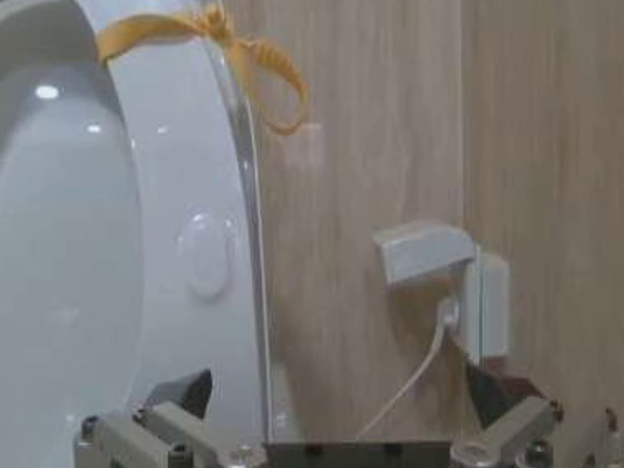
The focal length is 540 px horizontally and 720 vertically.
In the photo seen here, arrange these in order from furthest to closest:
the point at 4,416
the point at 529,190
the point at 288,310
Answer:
1. the point at 288,310
2. the point at 529,190
3. the point at 4,416

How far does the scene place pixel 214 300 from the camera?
35.3cm

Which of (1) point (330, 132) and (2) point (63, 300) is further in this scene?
(1) point (330, 132)

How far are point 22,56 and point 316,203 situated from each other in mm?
365

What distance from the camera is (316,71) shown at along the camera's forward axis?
70.4cm

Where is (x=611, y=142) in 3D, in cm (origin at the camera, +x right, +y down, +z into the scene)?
(23.5, -5.4, 40.8)

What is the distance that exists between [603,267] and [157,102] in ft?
1.20

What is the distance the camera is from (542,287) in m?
0.52

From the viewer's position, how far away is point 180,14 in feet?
1.34

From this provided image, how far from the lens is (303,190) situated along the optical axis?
2.295ft

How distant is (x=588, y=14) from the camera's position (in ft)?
1.43

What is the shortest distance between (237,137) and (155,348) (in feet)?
0.42

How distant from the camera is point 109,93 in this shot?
457 millimetres

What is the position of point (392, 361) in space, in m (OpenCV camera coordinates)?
(0.106, 0.124, 0.698)

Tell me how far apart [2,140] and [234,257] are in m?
0.24

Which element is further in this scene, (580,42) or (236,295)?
(580,42)

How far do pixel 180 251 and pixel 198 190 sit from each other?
0.04 m

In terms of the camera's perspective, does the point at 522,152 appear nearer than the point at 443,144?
Yes

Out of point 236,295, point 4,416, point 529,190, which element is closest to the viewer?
point 236,295

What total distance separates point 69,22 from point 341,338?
42.4 cm

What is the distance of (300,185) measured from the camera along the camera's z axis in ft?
2.29

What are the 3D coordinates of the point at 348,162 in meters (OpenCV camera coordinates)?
(0.048, -0.073, 0.702)

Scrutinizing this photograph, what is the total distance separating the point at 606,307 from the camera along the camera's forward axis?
0.42 meters
